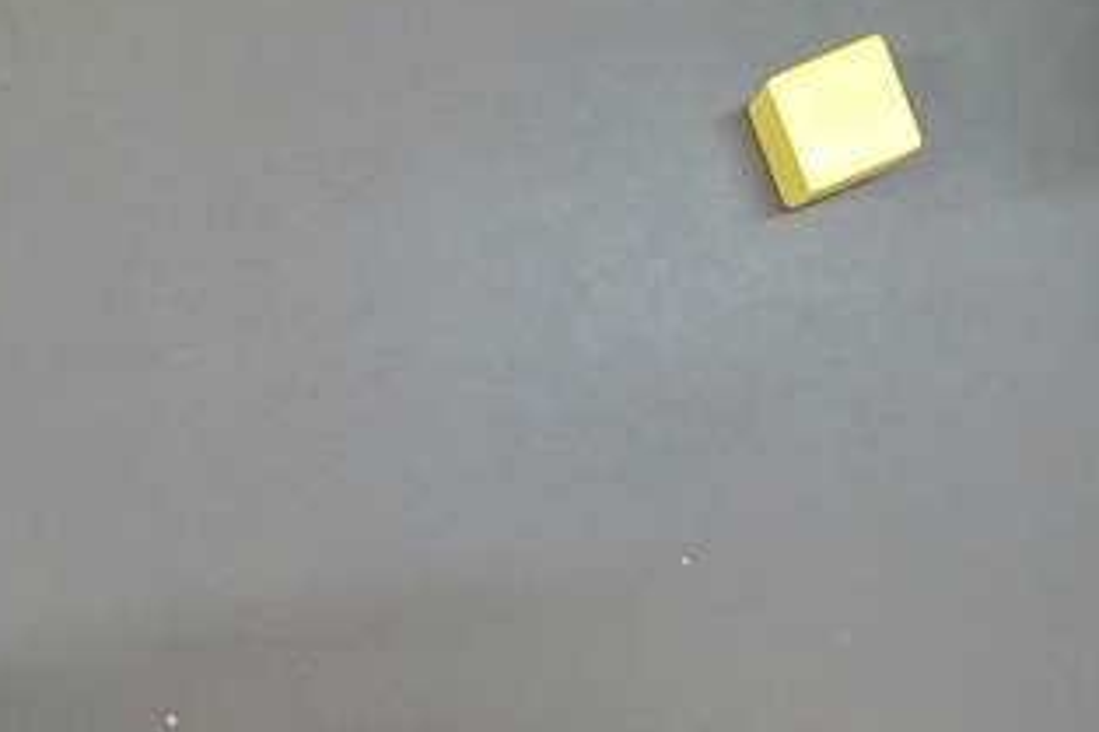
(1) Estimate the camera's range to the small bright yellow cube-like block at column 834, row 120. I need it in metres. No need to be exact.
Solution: The camera sees the small bright yellow cube-like block at column 834, row 120 at a depth of 0.55 m.
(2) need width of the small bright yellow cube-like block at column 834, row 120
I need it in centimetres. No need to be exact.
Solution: Side to side, the width of the small bright yellow cube-like block at column 834, row 120 is about 6 cm.
